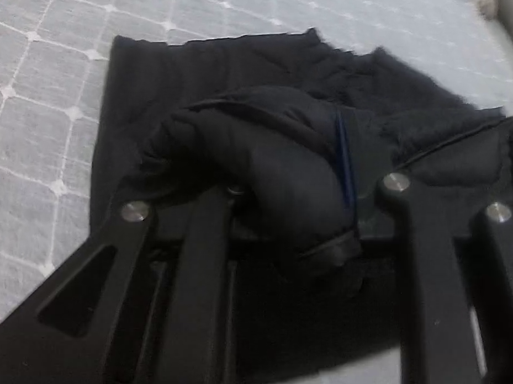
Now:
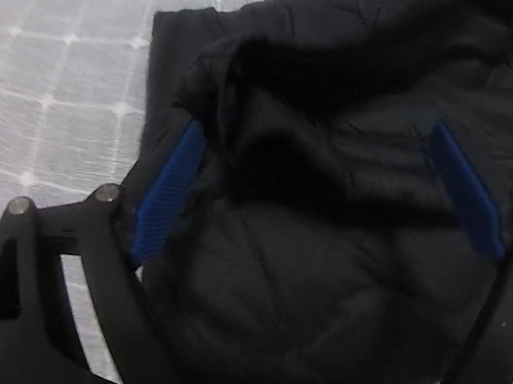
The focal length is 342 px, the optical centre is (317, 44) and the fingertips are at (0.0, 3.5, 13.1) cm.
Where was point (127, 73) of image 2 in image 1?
[81, 81]
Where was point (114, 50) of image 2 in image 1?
[71, 57]
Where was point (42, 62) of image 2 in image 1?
[5, 52]
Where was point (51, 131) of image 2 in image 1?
[9, 120]
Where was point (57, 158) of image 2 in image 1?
[13, 146]
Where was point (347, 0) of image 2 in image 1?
[274, 52]
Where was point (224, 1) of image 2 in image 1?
[171, 32]
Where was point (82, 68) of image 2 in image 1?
[40, 67]
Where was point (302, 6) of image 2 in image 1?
[236, 52]
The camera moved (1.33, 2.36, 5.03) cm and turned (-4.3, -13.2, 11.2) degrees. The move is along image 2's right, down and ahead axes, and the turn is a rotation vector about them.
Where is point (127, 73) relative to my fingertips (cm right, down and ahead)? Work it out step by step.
In image 1: (81, 81)
Lens distortion: too large to triangulate
Depth by eye ≈ 24.4 cm
Right of the camera ≈ -15.2 cm
Down from the camera ≈ 2.3 cm
Offset = (right, down, depth) - fingertips = (-15.2, 2.3, 24.4) - (0.0, 3.5, 13.1) = (-15.2, -1.2, 11.3) cm
Between the fingers? no
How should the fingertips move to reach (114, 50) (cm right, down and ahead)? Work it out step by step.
In image 1: (71, 57)
Lens distortion: too large to triangulate
Depth by eye ≈ 25.4 cm
Right of the camera ≈ -17.2 cm
Down from the camera ≈ 0.6 cm
Offset = (right, down, depth) - fingertips = (-17.2, 0.6, 25.4) - (0.0, 3.5, 13.1) = (-17.2, -2.9, 12.3) cm
Between the fingers? no
